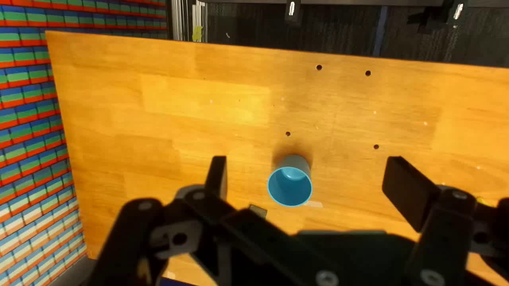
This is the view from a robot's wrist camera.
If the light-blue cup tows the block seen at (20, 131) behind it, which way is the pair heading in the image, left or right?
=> right
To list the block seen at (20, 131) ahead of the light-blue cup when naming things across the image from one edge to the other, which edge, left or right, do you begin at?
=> left
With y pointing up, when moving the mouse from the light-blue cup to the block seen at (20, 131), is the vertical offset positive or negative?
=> positive
